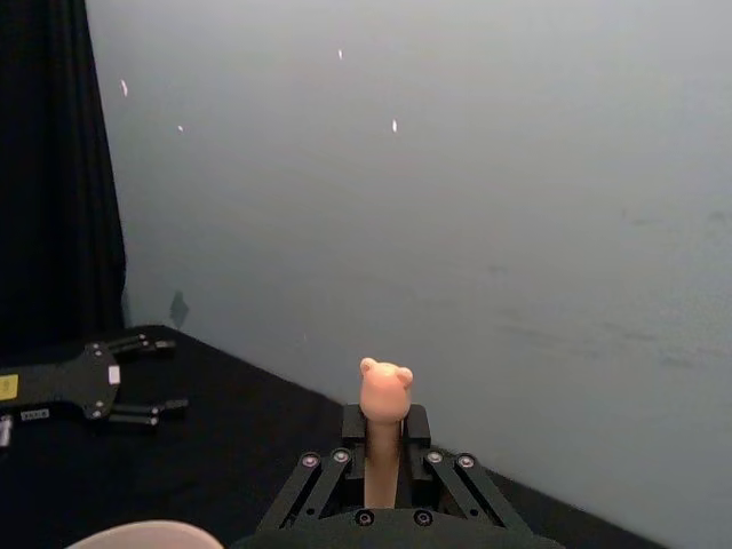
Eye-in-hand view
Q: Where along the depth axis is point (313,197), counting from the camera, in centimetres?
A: 58.8
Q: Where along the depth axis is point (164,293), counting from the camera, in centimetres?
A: 87.7
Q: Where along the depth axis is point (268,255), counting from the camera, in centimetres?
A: 66.3
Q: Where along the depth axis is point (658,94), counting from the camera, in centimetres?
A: 34.4
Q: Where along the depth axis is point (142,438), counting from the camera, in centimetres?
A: 52.6
